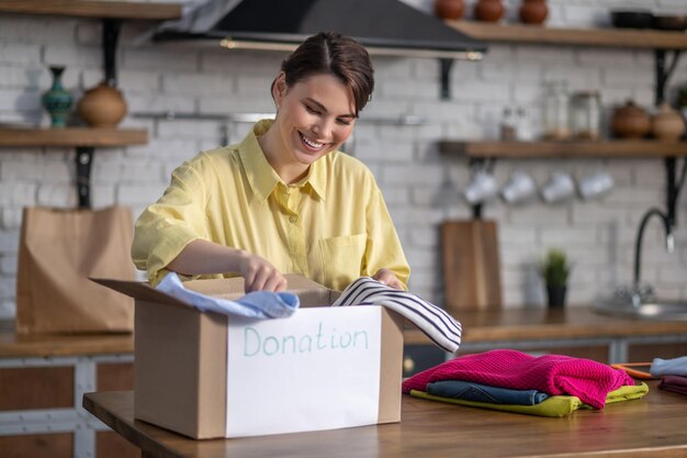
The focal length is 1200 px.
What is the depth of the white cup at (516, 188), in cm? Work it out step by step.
Edge pixels: (500, 191), (536, 190)
True size ≈ 13.7 cm
Size in the image = √((536 - 500)² + (191 - 190)²) = 36 px
Depth = focal length · true size / size in the image = 1200 · 13.7 / 36 = 456.7 cm
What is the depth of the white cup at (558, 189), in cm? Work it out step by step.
Edge pixels: (540, 190), (575, 190)
True size ≈ 13.6 cm
Size in the image = 575 - 540 = 35 px
Depth = focal length · true size / size in the image = 1200 · 13.6 / 35 = 466.3 cm
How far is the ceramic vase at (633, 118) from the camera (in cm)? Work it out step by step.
Edge pixels: (610, 119), (650, 119)
True size ≈ 15.6 cm
Size in the image = 650 - 610 = 40 px
Depth = focal length · true size / size in the image = 1200 · 15.6 / 40 = 468.0 cm
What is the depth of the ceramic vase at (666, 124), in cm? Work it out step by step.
Edge pixels: (666, 103), (666, 140)
True size ≈ 14.7 cm
Size in the image = 140 - 103 = 37 px
Depth = focal length · true size / size in the image = 1200 · 14.7 / 37 = 476.8 cm
